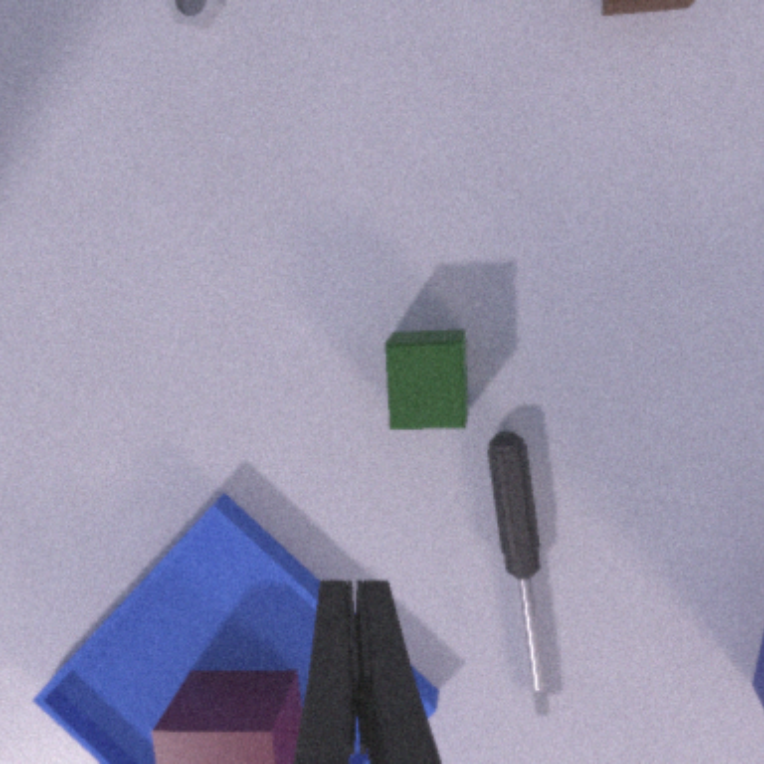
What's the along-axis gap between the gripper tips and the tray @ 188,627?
152 mm.
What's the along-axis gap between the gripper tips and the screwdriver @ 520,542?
136 mm.
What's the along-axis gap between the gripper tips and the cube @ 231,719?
110 mm.
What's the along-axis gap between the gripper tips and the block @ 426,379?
149 mm.
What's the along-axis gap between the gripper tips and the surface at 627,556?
138 mm.
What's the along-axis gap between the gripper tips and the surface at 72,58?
231 mm.
